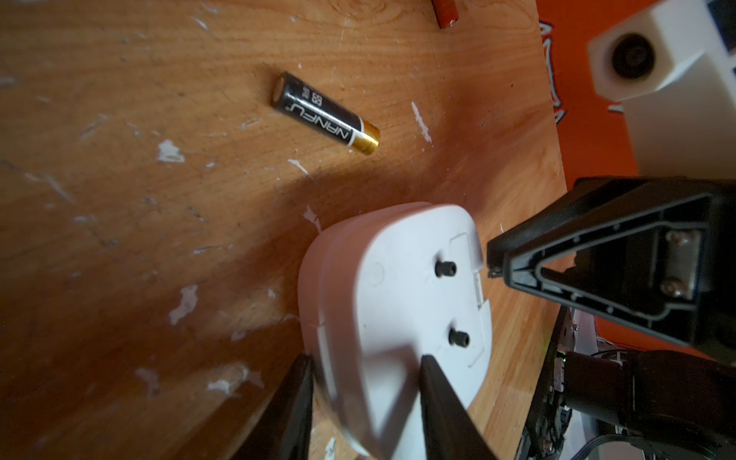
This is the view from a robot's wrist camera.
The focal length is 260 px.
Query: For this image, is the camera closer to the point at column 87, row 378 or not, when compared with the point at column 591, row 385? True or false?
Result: True
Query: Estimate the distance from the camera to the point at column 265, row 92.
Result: 10.2 centimetres
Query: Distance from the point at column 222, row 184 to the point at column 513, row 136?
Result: 29.8 centimetres
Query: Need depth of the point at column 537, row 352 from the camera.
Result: 29.8 centimetres
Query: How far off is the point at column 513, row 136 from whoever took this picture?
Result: 28.7 centimetres
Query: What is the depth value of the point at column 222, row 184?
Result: 9.0 centimetres
